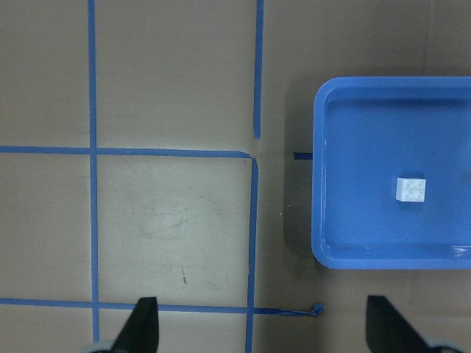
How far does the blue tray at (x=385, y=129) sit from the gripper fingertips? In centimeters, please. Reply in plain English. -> The blue tray is located 40.5 cm from the end effector's fingertips.
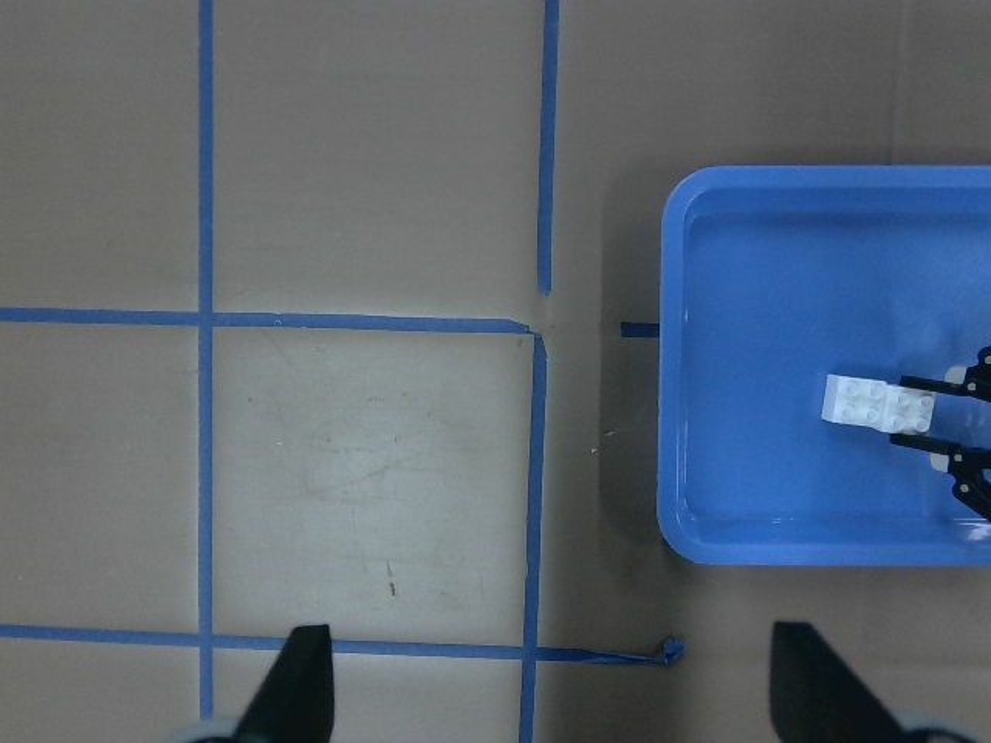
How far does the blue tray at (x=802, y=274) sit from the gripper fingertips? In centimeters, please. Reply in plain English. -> The blue tray is located 41.0 cm from the end effector's fingertips.
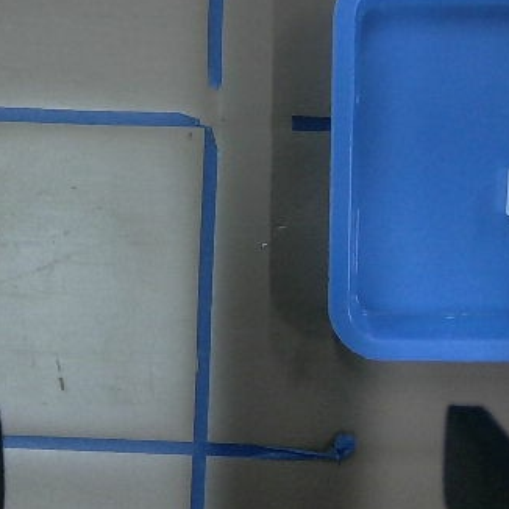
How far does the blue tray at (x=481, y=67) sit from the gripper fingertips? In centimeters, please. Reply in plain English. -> The blue tray is located 41.0 cm from the end effector's fingertips.
